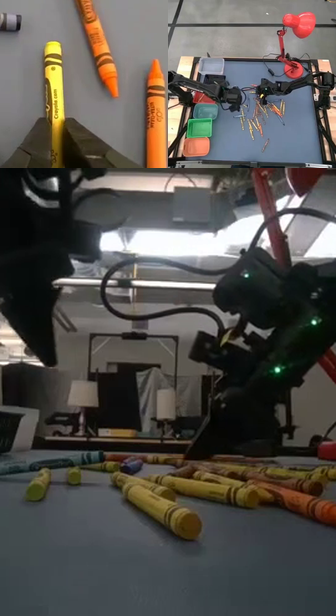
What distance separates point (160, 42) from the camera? 0.158 metres.
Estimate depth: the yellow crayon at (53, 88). 0.112 metres.
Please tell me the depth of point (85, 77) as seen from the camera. 0.129 metres.
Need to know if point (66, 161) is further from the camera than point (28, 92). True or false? False.
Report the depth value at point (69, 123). 0.099 metres.
